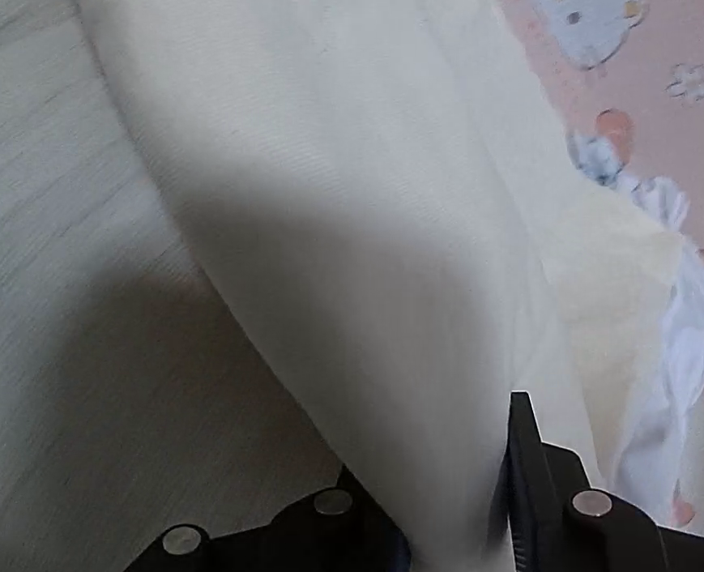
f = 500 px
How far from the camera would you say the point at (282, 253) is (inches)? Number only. 3.1
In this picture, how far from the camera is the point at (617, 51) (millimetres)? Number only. 415
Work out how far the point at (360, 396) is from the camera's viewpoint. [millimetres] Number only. 83
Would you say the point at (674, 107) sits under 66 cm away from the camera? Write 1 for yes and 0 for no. 1
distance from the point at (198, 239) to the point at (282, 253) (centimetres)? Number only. 1.5
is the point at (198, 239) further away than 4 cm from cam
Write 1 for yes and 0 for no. 1
